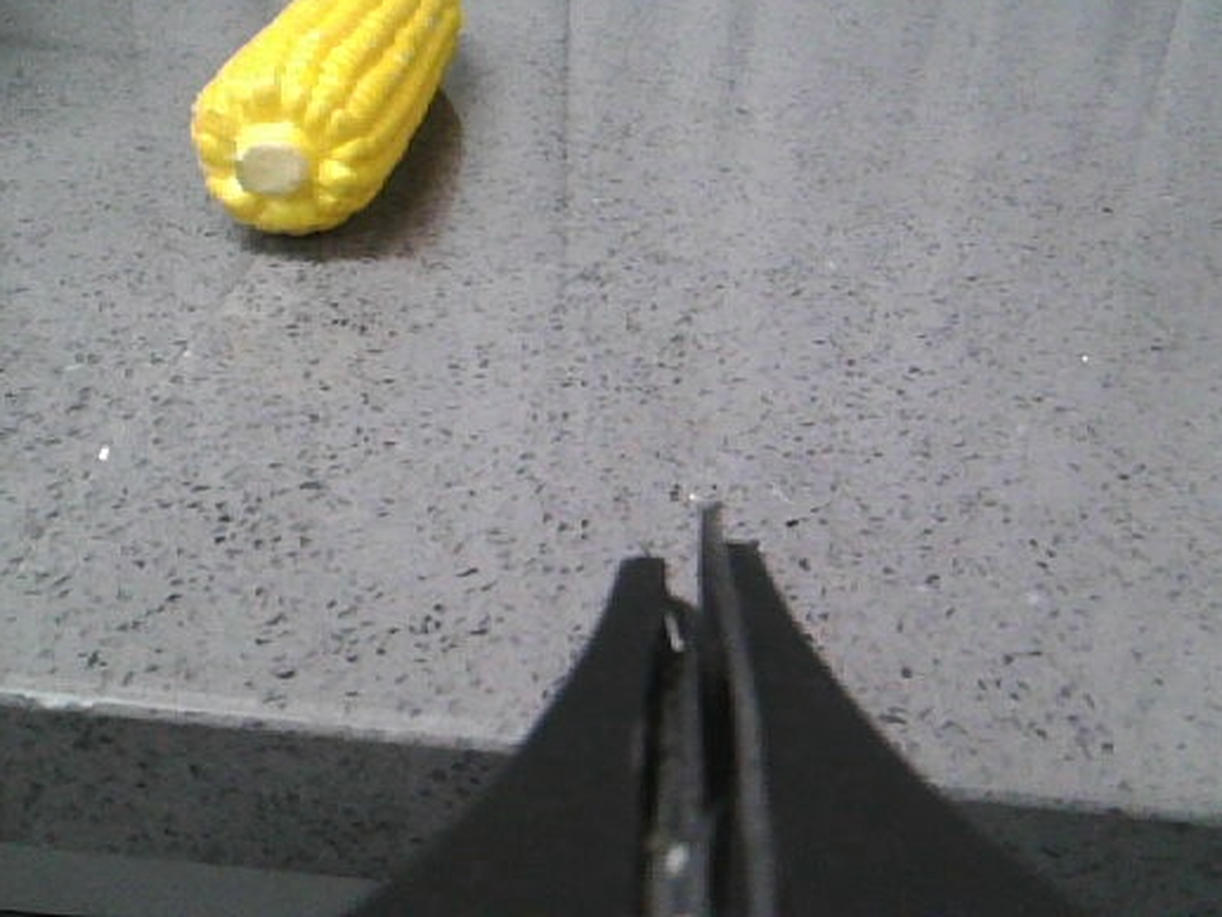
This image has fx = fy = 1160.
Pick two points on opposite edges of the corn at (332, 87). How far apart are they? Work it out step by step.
Actual size ≈ 5.0 cm
Opposite edges: (271, 26), (401, 156)
Apparent size = √((401 - 271)² + (156 - 26)²) = 184 px
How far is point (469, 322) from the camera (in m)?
0.284
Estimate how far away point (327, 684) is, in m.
0.190
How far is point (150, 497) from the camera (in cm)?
22.4
